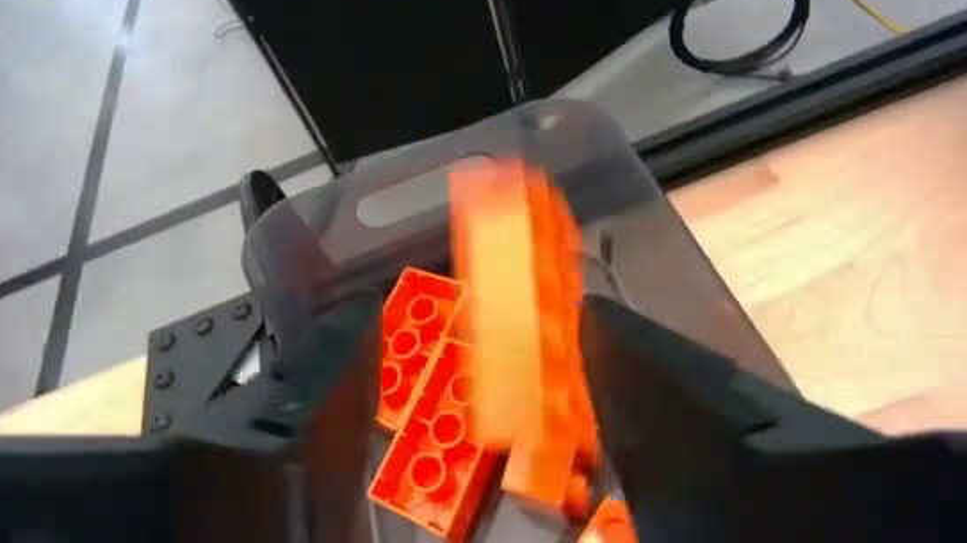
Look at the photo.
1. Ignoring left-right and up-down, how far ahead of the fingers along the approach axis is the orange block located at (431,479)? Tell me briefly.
0.060 metres or so.
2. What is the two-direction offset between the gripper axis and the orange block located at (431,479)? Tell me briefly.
Go 0.010 metres left and 0.094 metres down.
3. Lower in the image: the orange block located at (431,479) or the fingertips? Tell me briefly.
In the image, the orange block located at (431,479) appears lower than the fingertips.
